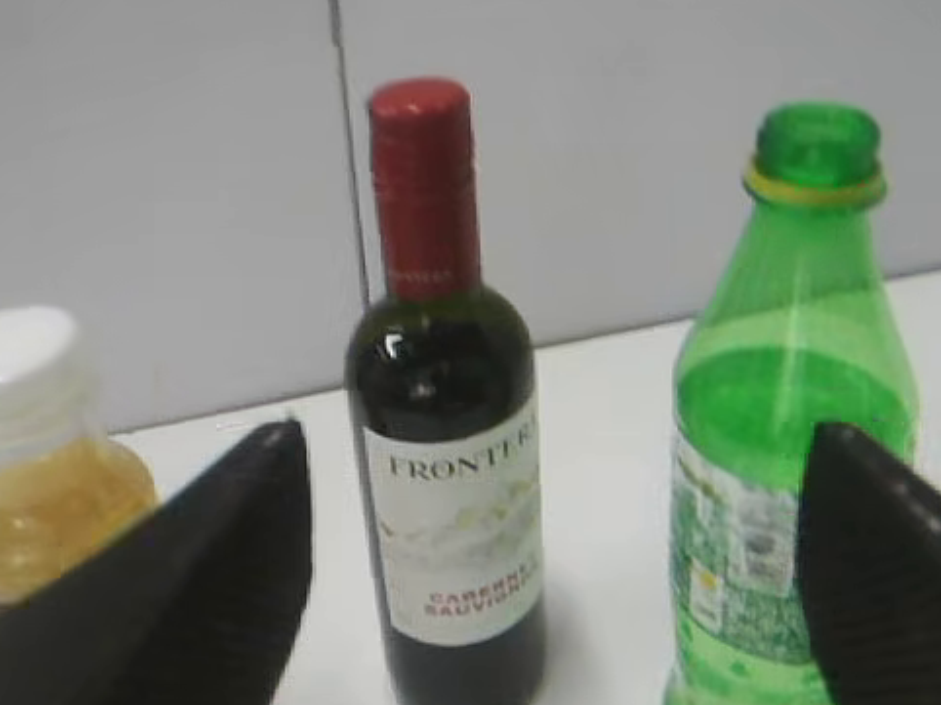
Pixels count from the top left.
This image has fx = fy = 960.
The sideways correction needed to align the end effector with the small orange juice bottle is one hundred thirty-six millimetres left.
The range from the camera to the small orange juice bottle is two hundred sixty-seven millimetres.
